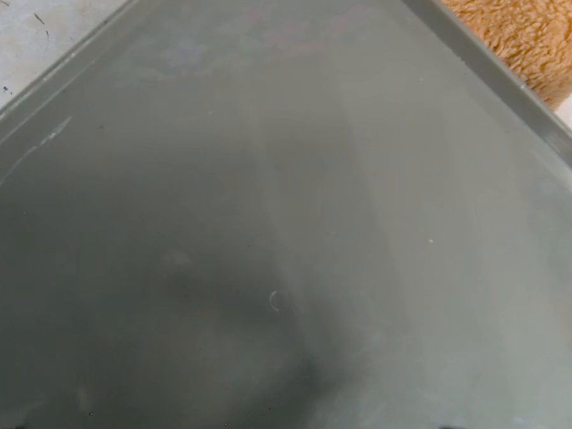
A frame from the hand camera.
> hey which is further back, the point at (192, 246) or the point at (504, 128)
the point at (504, 128)
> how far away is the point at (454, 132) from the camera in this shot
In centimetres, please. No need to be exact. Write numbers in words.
fourteen centimetres
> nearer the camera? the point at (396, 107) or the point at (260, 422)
the point at (260, 422)
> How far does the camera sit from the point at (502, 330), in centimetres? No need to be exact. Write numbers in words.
thirteen centimetres
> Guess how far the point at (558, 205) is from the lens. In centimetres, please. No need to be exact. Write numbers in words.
fifteen centimetres
